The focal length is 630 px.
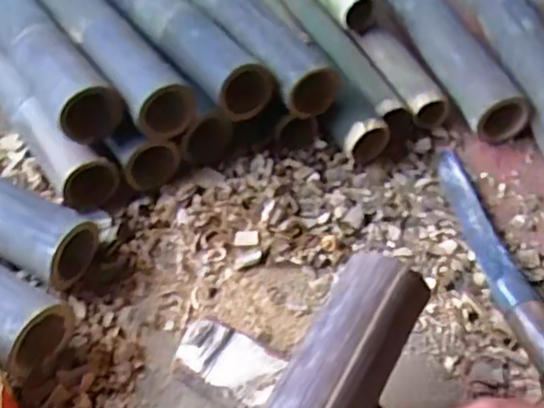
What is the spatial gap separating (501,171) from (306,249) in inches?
10.43

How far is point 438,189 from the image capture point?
73.5 centimetres

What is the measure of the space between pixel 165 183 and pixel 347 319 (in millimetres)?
316

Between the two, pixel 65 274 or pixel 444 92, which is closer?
pixel 65 274

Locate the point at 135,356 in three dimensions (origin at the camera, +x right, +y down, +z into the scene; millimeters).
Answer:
(-133, 149, 606)

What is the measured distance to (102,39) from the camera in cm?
75.3

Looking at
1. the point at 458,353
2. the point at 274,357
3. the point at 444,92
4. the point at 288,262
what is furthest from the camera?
the point at 444,92

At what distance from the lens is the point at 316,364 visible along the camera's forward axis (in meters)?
0.471

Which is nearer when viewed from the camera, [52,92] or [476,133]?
[52,92]

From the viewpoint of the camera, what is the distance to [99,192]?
70.1 centimetres

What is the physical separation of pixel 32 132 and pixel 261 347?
1.256ft

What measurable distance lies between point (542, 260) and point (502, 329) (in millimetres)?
100

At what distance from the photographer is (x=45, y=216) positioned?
0.630 meters

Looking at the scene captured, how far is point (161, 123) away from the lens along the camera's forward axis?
2.252ft

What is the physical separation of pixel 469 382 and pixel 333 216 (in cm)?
22.2

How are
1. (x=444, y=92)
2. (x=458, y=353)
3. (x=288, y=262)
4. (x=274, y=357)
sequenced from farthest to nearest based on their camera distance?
(x=444, y=92), (x=288, y=262), (x=458, y=353), (x=274, y=357)

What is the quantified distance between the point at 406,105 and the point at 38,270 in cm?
46.6

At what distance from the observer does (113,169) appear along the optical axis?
702 millimetres

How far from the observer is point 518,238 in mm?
694

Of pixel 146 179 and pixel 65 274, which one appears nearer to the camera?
pixel 65 274

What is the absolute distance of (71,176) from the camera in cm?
68.3

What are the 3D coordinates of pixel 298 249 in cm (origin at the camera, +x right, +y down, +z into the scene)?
(2.9, 4.9, 68.3)

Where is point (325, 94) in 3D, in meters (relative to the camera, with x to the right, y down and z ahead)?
(0.061, -0.125, 0.716)
